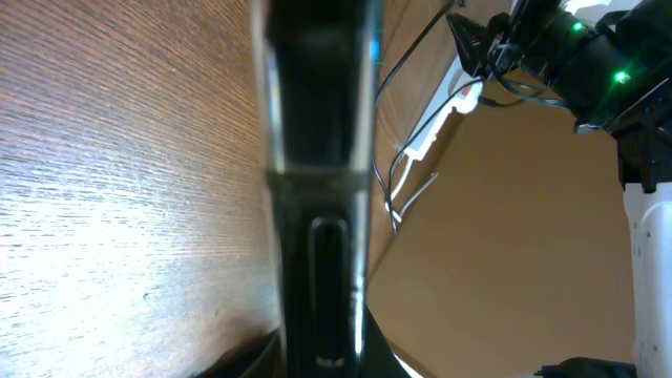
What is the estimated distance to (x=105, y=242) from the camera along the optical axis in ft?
0.55

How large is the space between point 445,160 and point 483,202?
0.15 metres

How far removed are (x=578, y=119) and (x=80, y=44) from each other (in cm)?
37.8

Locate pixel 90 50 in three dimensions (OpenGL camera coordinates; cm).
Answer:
(-8.9, 5.0, -12.2)

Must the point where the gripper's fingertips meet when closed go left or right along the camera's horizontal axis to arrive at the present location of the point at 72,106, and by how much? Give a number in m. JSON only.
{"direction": "left", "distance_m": 0.098}

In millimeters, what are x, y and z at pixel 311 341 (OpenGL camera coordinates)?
(-5, -28, -63)

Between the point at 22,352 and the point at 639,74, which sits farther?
the point at 639,74

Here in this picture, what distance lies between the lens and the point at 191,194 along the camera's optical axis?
0.662ft

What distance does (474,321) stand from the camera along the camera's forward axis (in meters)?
0.86

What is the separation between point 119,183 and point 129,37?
0.07 meters

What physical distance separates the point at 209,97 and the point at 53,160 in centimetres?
7.4

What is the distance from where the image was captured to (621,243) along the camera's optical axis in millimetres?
775

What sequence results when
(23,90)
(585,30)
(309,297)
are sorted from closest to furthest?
(309,297)
(23,90)
(585,30)

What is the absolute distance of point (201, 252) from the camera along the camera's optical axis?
0.778 feet

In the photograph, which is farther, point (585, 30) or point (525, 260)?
point (525, 260)

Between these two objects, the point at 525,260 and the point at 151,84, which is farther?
the point at 525,260

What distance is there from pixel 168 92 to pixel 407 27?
0.26 meters

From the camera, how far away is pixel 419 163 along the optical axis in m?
0.71

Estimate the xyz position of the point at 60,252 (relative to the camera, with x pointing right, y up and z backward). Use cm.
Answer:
(-12.3, -2.8, -15.0)

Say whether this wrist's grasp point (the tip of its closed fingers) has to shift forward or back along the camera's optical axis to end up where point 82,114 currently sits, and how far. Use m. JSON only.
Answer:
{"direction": "forward", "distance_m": 0.035}

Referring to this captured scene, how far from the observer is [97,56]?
12.5 cm

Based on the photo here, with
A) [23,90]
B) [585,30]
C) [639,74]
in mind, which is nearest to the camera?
[23,90]

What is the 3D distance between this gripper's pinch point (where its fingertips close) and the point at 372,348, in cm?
3.3

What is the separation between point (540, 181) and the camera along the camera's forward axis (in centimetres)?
85.1

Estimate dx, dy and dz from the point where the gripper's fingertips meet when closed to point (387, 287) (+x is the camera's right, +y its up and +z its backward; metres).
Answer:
(0.140, -0.231, -0.831)

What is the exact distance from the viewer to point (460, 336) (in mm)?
861

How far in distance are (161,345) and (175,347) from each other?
0.066ft
